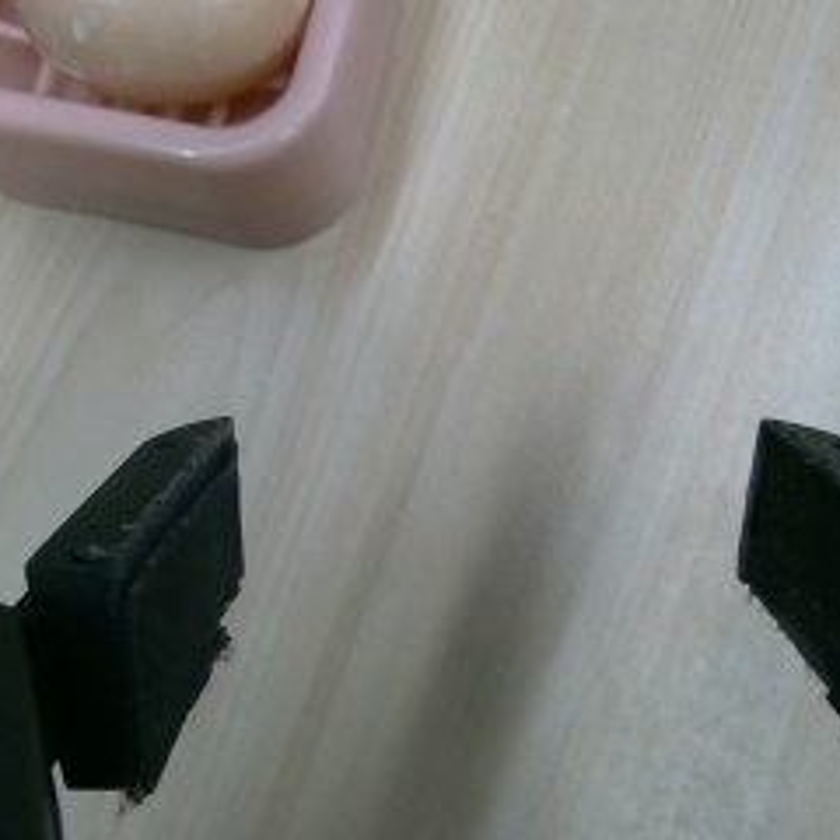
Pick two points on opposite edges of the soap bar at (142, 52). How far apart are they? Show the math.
Actual span ≈ 4.2 cm
Edge pixels: (40, 52), (292, 52)
Span in pixels = 292 − 40 = 252 px
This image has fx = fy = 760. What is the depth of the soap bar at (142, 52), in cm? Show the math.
Distance from the camera = focal length × actual span / span in pixels = 760 × 4.2 / 252 = 12.7 cm
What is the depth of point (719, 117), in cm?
16.0
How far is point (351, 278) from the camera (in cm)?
15.6
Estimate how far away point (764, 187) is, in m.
0.158
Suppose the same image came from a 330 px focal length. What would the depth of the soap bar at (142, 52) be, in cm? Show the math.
Distance from the camera = focal length × actual span / span in pixels = 330 × 4.2 / 252 = 5.5 cm
